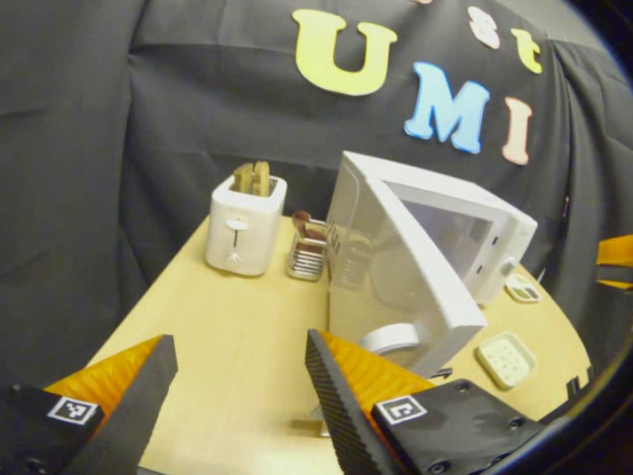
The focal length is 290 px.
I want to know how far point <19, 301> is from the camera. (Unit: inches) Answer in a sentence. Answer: In this image, the depth of point <19, 301> is roughly 14.1 inches.
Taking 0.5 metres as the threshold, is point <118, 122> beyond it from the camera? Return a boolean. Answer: true
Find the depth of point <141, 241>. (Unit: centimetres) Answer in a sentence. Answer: From the viewpoint of this photo, point <141, 241> is 88.4 centimetres away.
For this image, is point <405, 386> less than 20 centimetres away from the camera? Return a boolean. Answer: true
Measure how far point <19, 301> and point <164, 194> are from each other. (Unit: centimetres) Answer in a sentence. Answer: The Euclidean distance from point <19, 301> to point <164, 194> measures 60.6 centimetres.
